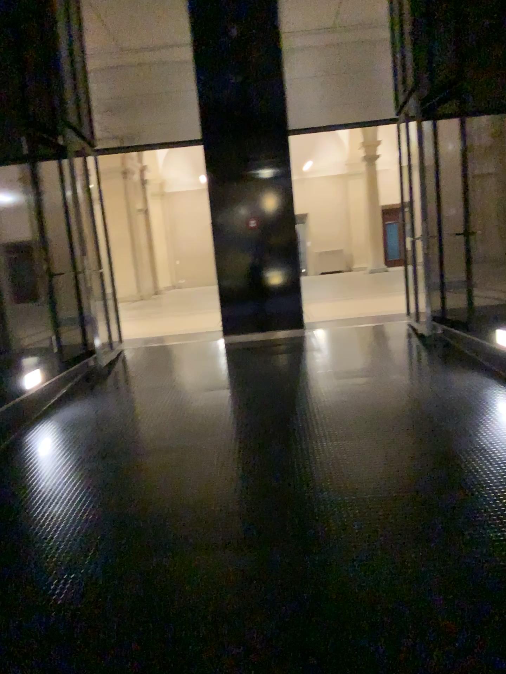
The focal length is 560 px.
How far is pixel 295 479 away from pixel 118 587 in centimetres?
117

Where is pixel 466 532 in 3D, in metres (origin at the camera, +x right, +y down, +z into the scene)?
(0.96, 0.91, 2.52)

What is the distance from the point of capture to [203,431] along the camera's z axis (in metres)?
4.00

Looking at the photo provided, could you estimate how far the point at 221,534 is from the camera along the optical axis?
8.80 ft

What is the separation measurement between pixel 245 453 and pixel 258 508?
725mm

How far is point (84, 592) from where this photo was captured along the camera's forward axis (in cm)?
233

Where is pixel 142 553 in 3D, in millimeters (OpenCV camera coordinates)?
(-509, 1038, 2604)

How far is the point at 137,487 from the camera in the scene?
10.6ft

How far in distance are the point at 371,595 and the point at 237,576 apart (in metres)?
0.56

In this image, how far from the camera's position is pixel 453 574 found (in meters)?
2.22

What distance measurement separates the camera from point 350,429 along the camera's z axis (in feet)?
12.3

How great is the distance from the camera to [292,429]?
154 inches

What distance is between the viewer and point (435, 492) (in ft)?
9.51

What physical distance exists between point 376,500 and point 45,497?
184 centimetres

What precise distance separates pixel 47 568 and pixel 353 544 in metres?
1.37

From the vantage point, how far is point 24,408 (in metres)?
4.45

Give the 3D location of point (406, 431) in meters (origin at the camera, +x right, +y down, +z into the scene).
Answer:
(1.00, 0.67, 3.66)
